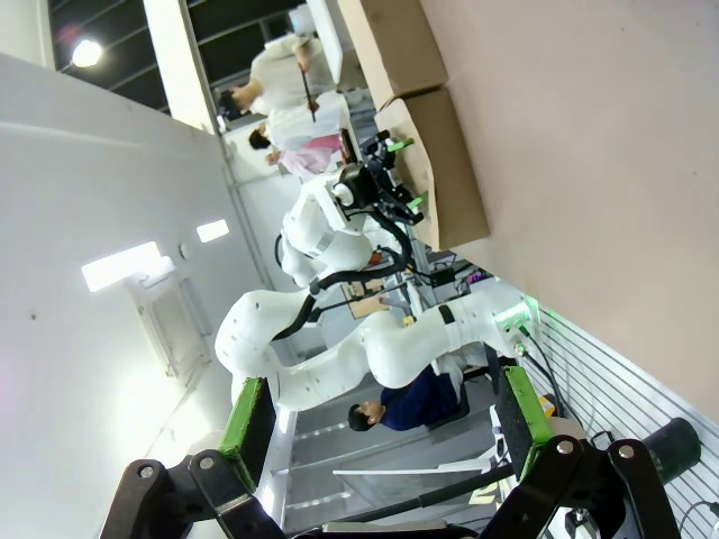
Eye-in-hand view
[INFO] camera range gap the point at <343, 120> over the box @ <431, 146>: 1724 mm
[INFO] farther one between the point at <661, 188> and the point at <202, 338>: the point at <202, 338>
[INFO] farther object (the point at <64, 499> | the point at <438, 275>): the point at <438, 275>
